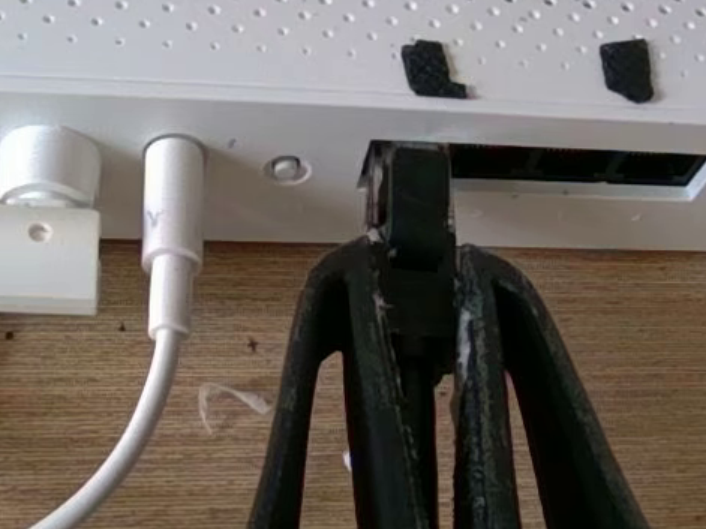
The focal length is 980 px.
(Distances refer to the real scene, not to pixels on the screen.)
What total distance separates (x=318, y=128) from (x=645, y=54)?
0.048 metres

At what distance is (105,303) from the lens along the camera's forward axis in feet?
0.479

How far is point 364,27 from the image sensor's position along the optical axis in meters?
0.136

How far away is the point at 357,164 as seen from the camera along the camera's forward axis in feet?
0.462

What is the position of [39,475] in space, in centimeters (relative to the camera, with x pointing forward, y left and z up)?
(12.9, 4.2, -2.8)

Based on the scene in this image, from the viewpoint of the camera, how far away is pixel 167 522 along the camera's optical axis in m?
0.129

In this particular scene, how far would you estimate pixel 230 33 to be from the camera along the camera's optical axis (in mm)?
131

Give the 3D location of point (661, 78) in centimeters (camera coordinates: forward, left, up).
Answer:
(14.1, -4.4, 2.6)

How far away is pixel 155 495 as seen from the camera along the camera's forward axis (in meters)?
0.130

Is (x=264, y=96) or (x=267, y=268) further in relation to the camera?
(x=267, y=268)

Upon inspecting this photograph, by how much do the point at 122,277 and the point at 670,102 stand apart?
0.085m

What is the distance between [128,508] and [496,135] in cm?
7.2

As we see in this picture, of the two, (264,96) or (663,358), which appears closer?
(264,96)

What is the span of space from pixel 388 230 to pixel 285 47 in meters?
0.029

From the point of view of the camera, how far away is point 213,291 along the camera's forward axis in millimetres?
150

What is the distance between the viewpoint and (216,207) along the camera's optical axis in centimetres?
14.6

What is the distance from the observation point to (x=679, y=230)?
163 mm

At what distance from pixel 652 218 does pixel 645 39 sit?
3.0 centimetres

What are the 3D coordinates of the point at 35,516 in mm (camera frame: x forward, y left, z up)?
(126, 42, -33)

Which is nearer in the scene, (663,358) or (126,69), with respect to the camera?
(126,69)
